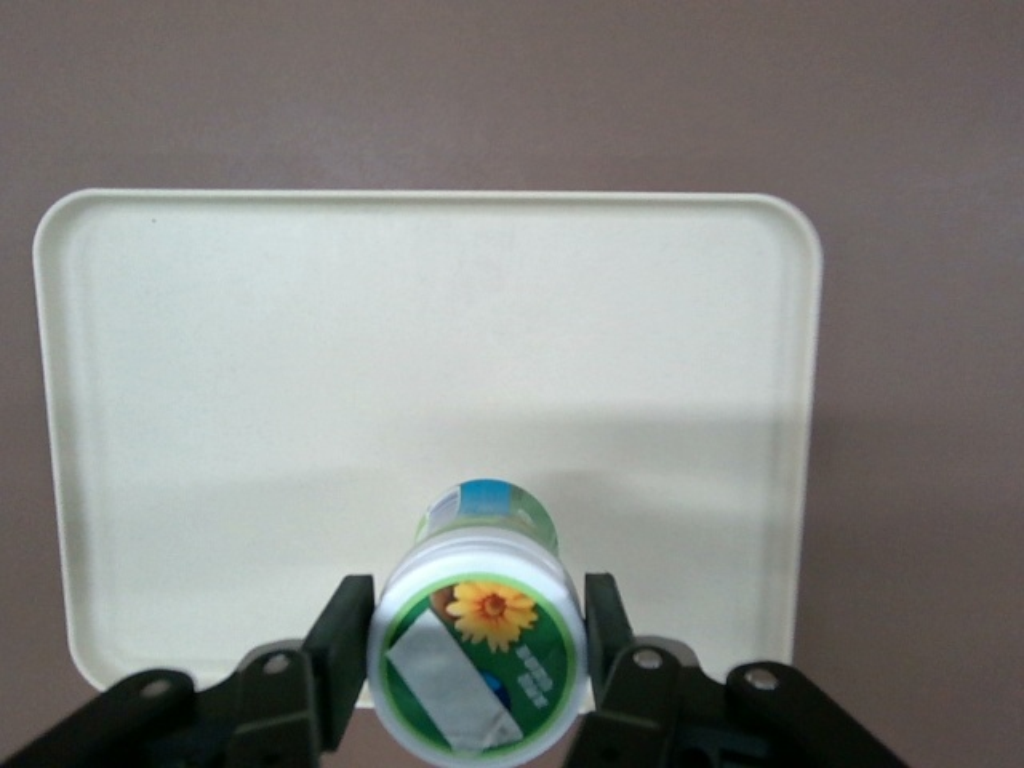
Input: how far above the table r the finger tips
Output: 0.167 m.
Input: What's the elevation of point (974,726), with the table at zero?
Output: 0.000 m.
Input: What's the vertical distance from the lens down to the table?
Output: 0.314 m.
